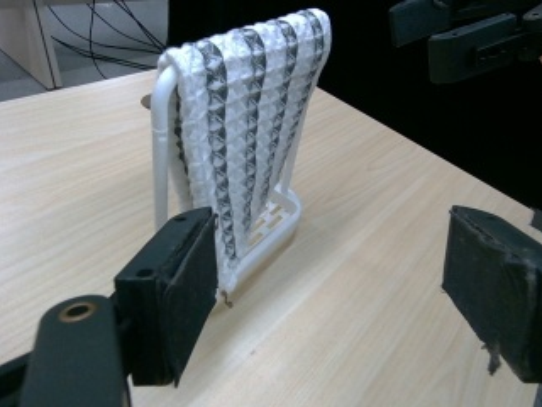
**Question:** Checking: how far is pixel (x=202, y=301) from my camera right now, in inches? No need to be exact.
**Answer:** 3 in.

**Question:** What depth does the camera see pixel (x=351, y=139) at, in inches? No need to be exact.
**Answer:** 20 in.

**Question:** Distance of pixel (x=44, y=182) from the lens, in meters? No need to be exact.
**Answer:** 0.36 m.

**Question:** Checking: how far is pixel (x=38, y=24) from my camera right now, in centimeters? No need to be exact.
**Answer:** 141 cm.

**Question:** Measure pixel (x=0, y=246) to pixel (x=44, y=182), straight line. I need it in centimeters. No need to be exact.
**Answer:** 8 cm.

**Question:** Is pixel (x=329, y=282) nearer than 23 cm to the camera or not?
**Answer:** No.

